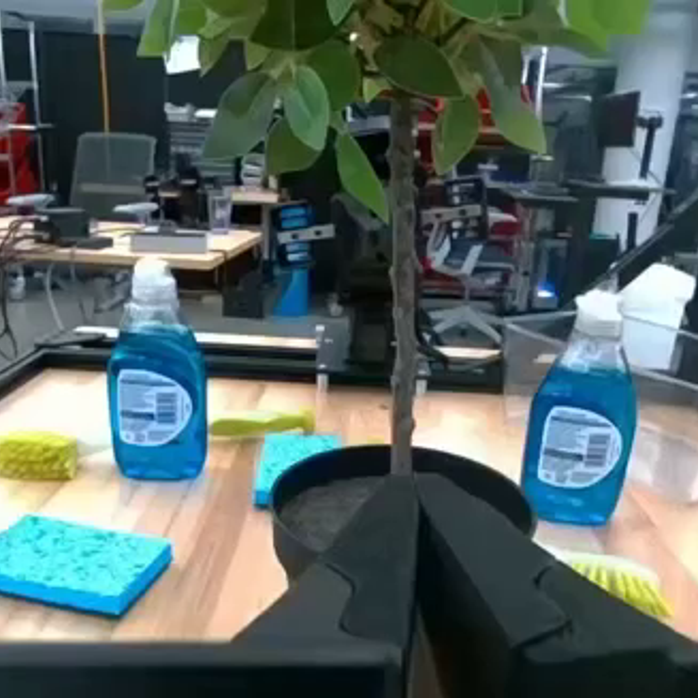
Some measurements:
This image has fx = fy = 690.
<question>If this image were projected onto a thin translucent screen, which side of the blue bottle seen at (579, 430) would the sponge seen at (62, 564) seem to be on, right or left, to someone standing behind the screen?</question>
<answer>right</answer>
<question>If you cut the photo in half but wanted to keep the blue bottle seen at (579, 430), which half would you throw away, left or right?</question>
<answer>left</answer>
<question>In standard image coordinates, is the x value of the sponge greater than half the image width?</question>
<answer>no</answer>
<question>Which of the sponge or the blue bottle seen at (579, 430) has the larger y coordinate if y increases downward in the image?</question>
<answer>the sponge</answer>
